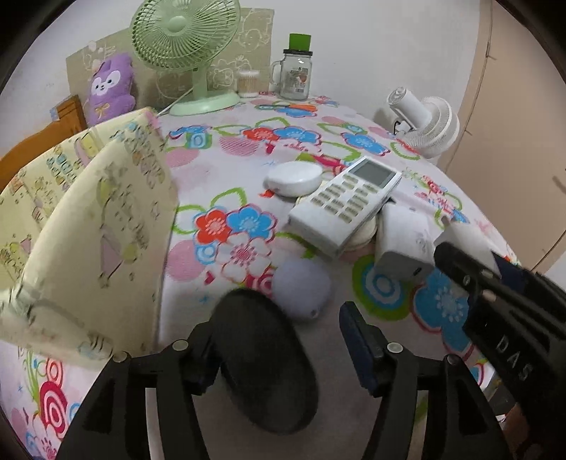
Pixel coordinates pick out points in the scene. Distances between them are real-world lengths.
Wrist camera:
Operator: Work out how far pixel (x=209, y=173) is from pixel (x=108, y=263).
Robot: Around 6.9 inches
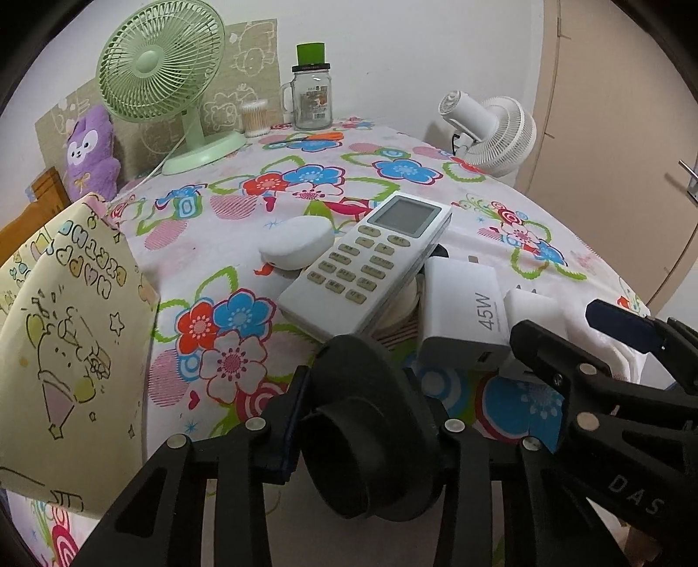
Operator: Work out how far pixel (x=193, y=439) is from pixel (x=525, y=179).
Robot: Around 54.4 inches
